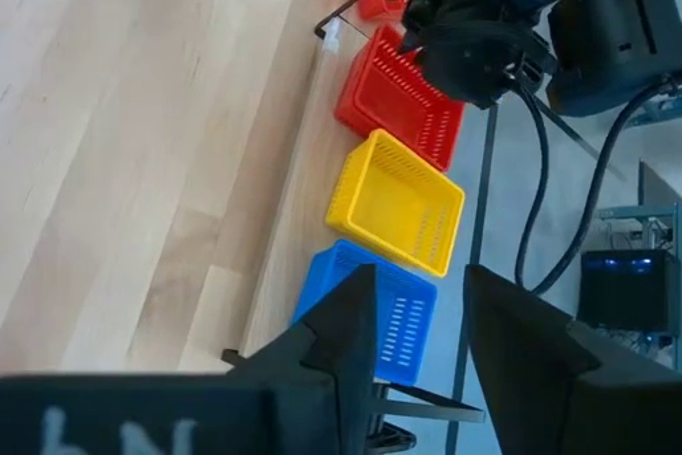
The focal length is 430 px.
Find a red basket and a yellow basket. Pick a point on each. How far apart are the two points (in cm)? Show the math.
Red basket: pixel (390, 101), depth ≈ 54.6 cm
Yellow basket: pixel (396, 204), depth ≈ 53.0 cm
Gap across the image ≈ 13.2 cm
Depth gap = 54.6 - 53.0 = 1.6 cm
Distance = √(gap across the image² + depth gap²) = √(13.2² + 1.6²) = 13.3 cm
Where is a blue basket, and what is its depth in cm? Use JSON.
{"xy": [405, 291], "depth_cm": 50.6}
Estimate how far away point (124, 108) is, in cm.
39.9
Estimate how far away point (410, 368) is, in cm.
48.6
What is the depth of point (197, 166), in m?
0.437
